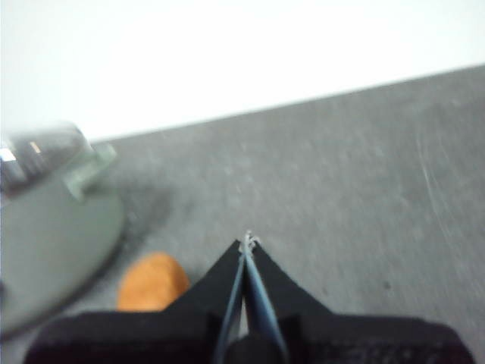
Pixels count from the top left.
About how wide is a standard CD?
A standard CD is about 12 centimetres across.
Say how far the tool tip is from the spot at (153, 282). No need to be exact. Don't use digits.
one hundred ninety-four millimetres
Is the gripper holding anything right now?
Nothing that can be seen.
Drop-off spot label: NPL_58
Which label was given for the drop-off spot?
The drop-off spot is labelled NPL_58.
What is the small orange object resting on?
It is resting on the dark grey surface.
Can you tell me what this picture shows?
A blurry view of a dark grey surface with a rounded orange object, a greenish-grey rounded item with a shiny part at the left edge, and a dark gripper at the bottom.
